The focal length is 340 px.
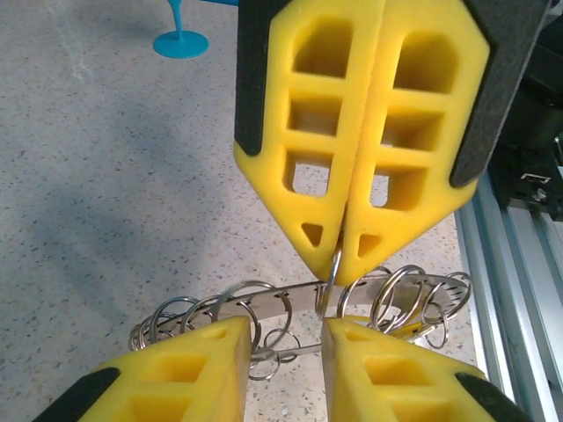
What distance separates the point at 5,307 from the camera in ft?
0.781

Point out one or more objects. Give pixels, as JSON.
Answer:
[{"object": "keyring", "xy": [289, 309]}, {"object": "small ring", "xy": [280, 349]}]

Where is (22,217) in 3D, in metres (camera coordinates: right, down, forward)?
(-0.217, 0.006, 0.284)

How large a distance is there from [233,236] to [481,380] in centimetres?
23.9

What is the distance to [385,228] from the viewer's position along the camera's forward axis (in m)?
0.073

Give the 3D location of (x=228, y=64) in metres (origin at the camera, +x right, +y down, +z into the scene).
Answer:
(-0.070, -0.193, 0.451)

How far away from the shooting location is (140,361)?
0.068m

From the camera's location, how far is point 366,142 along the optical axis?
67mm

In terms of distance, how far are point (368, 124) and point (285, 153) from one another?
0.057 ft

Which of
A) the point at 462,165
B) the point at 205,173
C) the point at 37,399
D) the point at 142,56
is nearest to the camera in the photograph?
the point at 462,165

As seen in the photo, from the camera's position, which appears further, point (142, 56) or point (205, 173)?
point (142, 56)

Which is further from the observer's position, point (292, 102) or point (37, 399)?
point (37, 399)

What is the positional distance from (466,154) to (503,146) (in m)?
0.370

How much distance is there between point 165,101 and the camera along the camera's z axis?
1.288ft

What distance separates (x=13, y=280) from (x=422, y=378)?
0.292m

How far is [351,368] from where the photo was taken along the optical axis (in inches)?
2.59

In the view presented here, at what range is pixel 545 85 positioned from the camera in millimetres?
302

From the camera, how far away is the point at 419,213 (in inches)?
2.80
